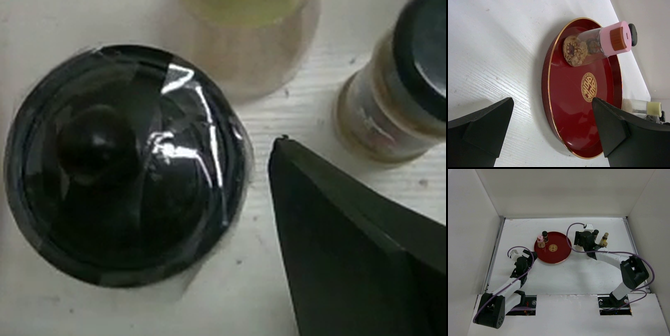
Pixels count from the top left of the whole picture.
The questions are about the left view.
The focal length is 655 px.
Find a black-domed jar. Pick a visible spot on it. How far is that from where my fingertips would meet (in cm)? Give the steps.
Where the fingertips would meet: pixel (110, 159), depth ~ 14.9 cm
Black-domed jar: pixel (127, 163), depth ~ 14.0 cm
Forward = object depth - fingertip depth = 14.0 - 14.9 = -0.9 cm
Right of the fingertips ~ 0.4 cm
Down from the fingertips ~ 0.0 cm
Total distance = sqrt(forward**2 + right**2 + down**2) = sqrt((-0.9)**2 + 0.4**2 + 0.0**2) = 1.0 cm
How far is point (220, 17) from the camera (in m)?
0.192
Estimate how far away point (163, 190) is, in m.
0.156
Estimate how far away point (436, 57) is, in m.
0.164
